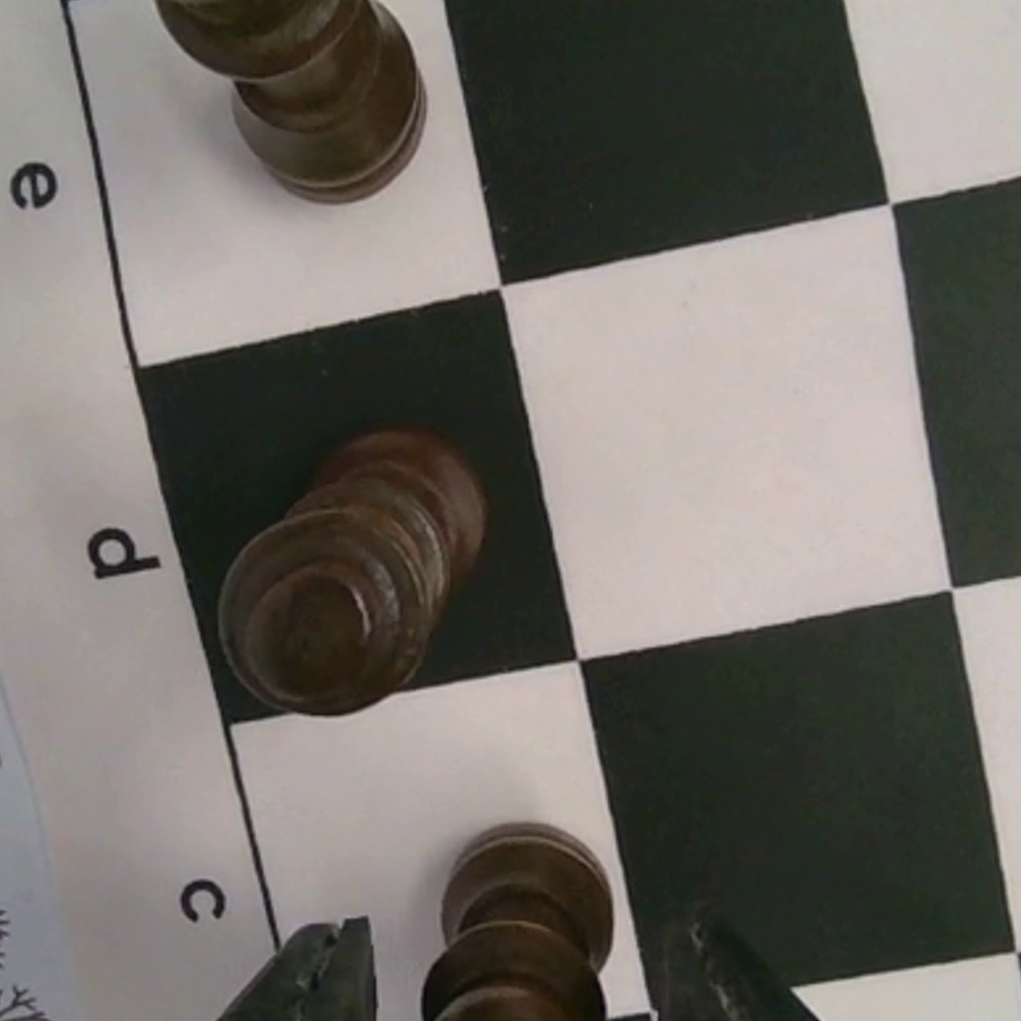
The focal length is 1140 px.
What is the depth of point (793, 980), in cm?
11.5
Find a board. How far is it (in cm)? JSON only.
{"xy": [972, 298], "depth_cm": 10.8}
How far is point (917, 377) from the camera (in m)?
0.11
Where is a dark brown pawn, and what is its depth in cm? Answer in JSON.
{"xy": [514, 996], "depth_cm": 8.3}
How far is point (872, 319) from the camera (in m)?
0.11
